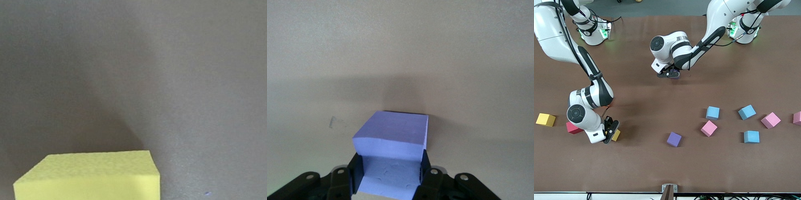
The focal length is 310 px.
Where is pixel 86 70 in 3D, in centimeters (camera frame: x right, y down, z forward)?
(-2.9, -1.8, 19.3)

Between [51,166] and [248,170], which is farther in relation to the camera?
[248,170]

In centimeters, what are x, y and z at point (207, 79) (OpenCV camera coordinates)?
(4.6, -1.2, 19.8)

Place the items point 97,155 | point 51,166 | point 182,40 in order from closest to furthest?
point 51,166
point 97,155
point 182,40

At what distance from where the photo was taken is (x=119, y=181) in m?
0.12

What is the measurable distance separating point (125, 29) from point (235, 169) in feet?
0.37

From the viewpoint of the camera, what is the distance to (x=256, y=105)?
19.9 cm

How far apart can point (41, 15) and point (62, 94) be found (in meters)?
0.05

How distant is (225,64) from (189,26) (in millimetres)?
33

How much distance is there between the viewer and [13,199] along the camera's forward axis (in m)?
0.19

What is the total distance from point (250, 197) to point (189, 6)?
0.13 m

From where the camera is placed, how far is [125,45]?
19.5 centimetres

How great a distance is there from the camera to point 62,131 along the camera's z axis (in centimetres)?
19.1

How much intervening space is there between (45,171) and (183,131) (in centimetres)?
9.3

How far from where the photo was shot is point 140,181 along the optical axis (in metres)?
0.12

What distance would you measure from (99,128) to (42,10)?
0.08 meters

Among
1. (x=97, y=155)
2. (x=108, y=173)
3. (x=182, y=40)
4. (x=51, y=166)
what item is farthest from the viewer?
(x=182, y=40)

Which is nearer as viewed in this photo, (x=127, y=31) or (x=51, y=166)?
(x=51, y=166)

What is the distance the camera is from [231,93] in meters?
0.20

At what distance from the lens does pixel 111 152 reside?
0.631 ft

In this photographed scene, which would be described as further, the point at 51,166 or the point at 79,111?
the point at 79,111

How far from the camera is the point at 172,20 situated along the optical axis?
0.20 m

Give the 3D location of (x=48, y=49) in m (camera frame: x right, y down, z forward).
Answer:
(-0.052, -0.031, 0.191)
